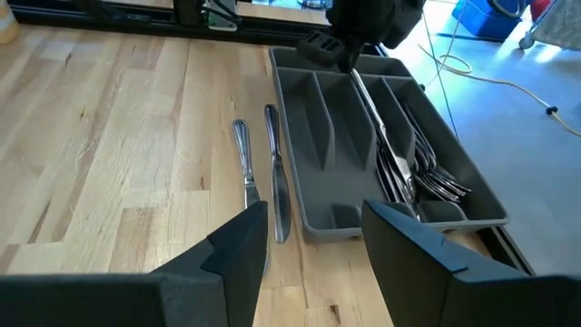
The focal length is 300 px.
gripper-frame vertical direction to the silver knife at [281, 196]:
down
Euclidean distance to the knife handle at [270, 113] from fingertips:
33.8 centimeters
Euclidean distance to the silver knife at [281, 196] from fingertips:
23.6 centimeters
